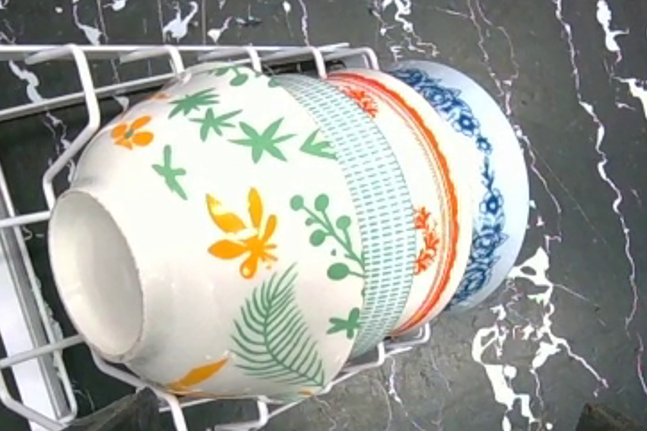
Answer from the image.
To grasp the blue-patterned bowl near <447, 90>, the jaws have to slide right.
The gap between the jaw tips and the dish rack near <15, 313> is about 25.5 centimetres.
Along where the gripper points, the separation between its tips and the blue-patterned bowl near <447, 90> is 17.2 centimetres.
